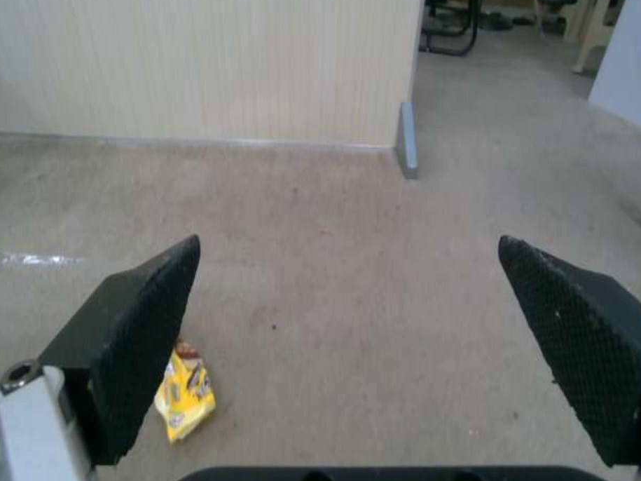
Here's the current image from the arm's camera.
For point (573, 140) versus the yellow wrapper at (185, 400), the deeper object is point (573, 140).
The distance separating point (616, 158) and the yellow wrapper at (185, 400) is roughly 1349 millimeters.
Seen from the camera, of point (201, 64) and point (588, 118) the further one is point (588, 118).
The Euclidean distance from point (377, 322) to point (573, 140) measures 1043 millimeters.
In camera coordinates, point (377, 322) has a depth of 596 millimeters.
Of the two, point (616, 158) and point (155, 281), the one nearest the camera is point (155, 281).
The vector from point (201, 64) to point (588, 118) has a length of 1443 millimeters.
